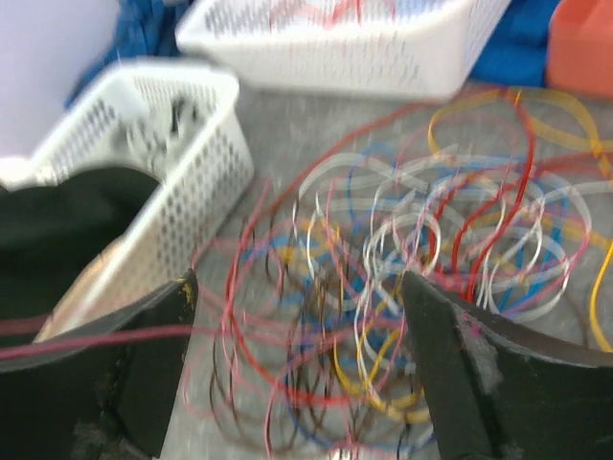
**gripper to the white basket @ (414, 50): go left or go right?**
Right, as far as I can tell.

**How far forward along the gripper's axis does the orange tray @ (579, 59) sit relative to the gripper's fingertips?**
Around 7.0 inches forward.

**Checking alignment with the orange tray @ (579, 59): does the arm go left or right?**
Confirmed: right.

